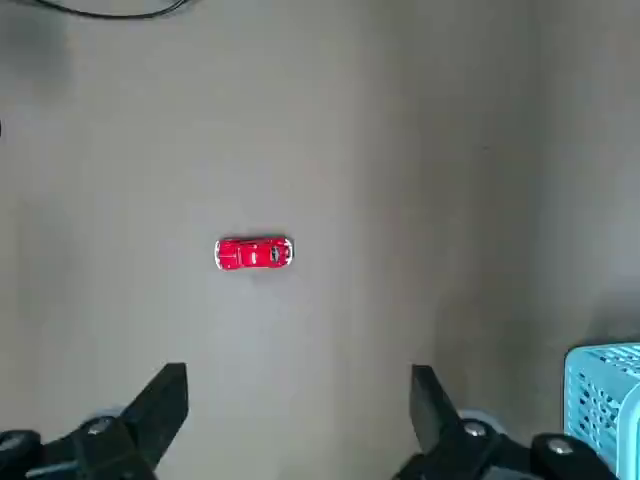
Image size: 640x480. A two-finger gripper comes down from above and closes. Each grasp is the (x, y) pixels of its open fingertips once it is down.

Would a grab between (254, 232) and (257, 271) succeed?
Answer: Yes

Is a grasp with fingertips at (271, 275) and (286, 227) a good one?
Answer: Yes

